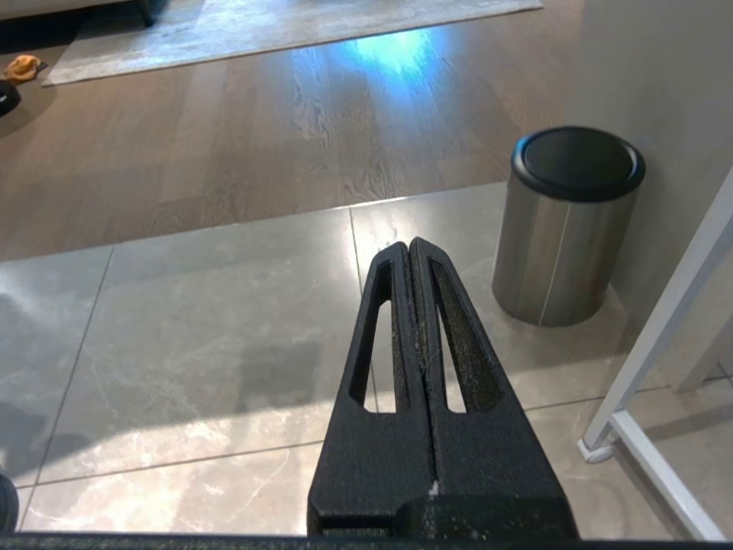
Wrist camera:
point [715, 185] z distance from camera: 64.0 cm
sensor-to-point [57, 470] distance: 81.1 cm
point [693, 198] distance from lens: 68.1 cm
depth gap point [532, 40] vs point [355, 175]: 38.8 cm
